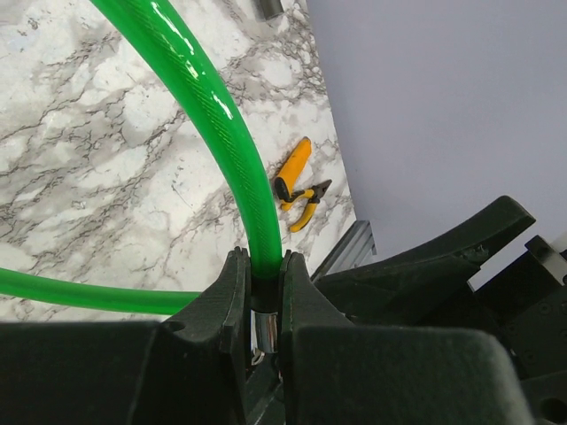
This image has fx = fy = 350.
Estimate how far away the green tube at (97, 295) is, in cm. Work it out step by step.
True size ≈ 1.1 cm
Endpoints: (96, 308), (99, 286)
Size in the image = √((99 - 96)² + (308 - 286)²) = 22 px
Distance = focal length · true size / size in the image = 350 · 1.1 / 22 = 17.5 cm
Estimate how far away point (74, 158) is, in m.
0.294
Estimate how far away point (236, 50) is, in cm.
45.7
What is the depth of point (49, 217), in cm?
27.8
